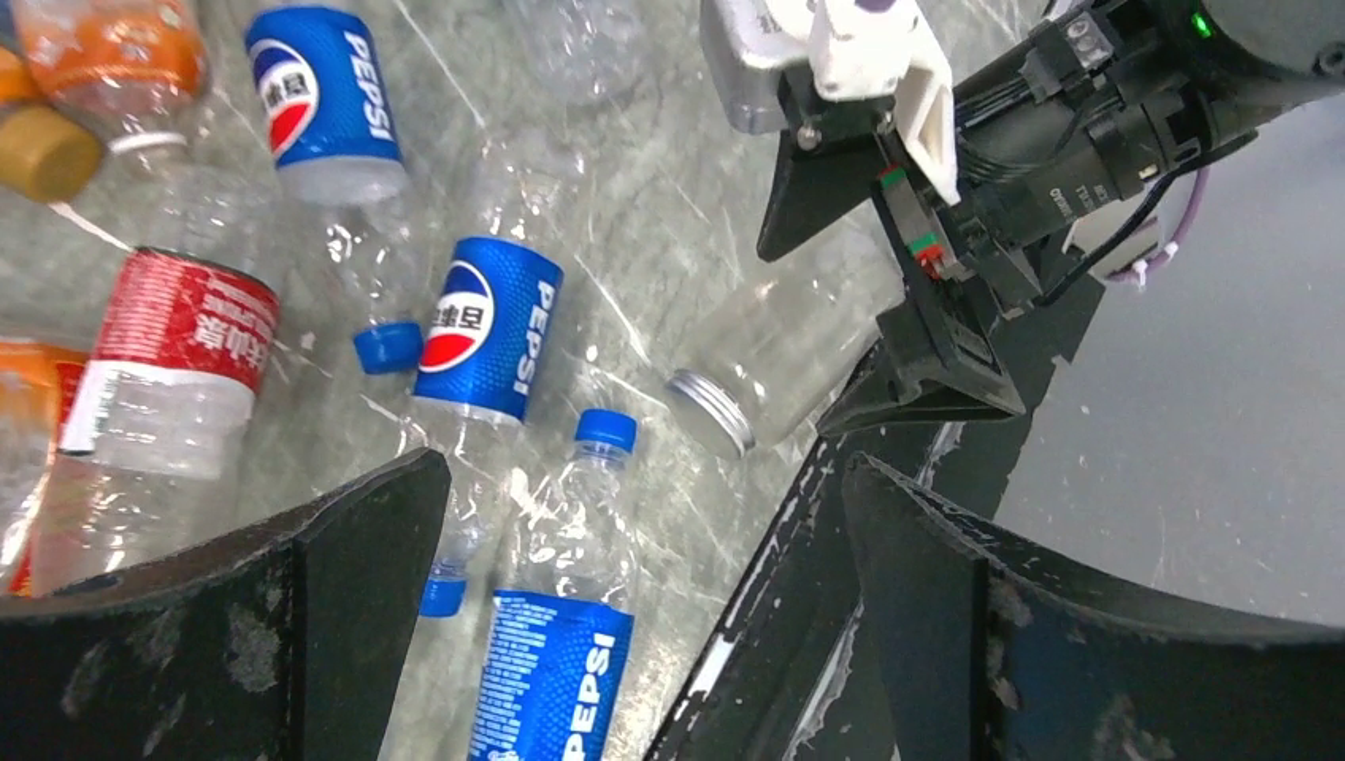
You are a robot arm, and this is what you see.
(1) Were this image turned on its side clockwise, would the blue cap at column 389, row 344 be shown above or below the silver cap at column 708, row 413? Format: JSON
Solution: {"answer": "above"}
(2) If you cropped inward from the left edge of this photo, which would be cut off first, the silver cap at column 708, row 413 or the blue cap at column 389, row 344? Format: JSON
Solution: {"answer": "the blue cap"}
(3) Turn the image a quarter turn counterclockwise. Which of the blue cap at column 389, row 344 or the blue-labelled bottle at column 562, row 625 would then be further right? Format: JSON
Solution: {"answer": "the blue-labelled bottle"}
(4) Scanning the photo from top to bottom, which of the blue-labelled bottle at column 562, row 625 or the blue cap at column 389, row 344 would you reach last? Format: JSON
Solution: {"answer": "the blue-labelled bottle"}
